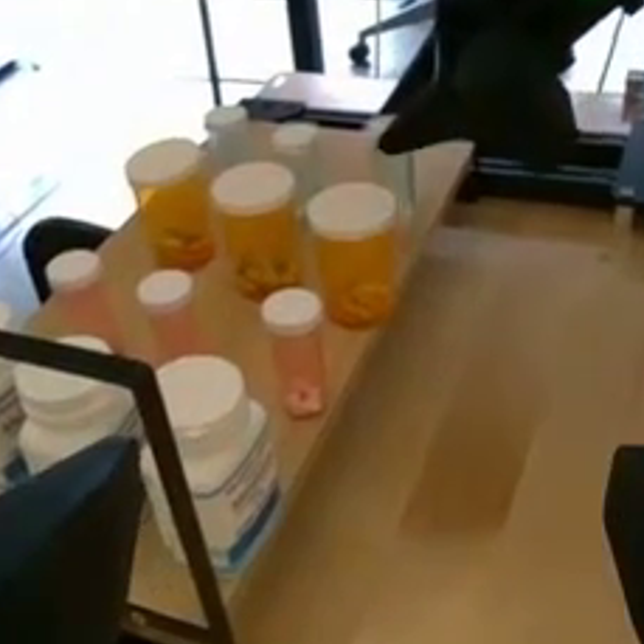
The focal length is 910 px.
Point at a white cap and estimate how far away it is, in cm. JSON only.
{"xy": [251, 189], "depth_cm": 48.4}
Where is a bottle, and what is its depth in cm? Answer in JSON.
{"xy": [220, 437], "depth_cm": 33.7}
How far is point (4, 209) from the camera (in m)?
2.453
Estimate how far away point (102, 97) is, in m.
2.935
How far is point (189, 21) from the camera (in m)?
3.380
